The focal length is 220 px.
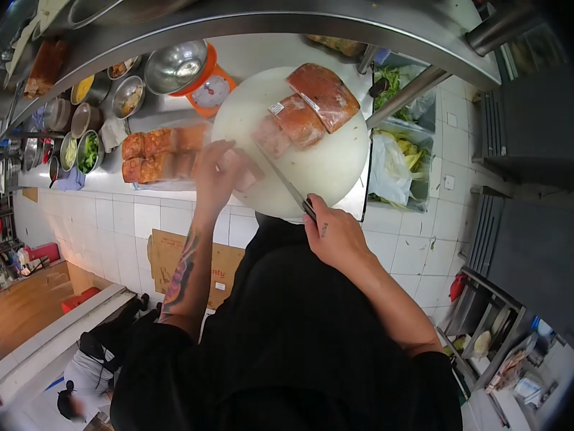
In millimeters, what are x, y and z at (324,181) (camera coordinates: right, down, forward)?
(83, -75, 482)

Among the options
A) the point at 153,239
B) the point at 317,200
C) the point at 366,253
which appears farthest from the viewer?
the point at 153,239

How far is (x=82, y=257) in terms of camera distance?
1.482 m

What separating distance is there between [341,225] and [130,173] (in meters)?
0.571

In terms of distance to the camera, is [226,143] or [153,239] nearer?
[226,143]

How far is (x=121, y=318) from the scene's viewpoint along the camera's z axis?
1.160 meters

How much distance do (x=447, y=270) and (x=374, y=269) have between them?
1609mm

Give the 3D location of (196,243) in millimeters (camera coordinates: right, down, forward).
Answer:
(-172, 53, 397)

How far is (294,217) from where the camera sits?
51.2 cm

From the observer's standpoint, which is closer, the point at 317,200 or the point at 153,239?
the point at 317,200

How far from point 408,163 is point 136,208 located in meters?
1.832

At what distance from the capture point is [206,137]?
52.0 centimetres

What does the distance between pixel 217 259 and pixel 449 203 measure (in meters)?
1.779

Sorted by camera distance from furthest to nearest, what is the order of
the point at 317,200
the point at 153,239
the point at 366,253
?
the point at 153,239 → the point at 317,200 → the point at 366,253

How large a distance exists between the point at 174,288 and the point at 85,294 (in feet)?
5.828

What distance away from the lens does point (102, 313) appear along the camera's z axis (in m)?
1.096

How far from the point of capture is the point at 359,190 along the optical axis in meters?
0.586

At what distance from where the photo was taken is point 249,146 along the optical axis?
0.492 m

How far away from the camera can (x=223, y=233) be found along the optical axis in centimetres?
147.0

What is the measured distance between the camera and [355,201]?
59.4cm

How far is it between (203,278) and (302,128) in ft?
1.187

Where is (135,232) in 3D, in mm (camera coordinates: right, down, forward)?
(-1235, 136, 1506)
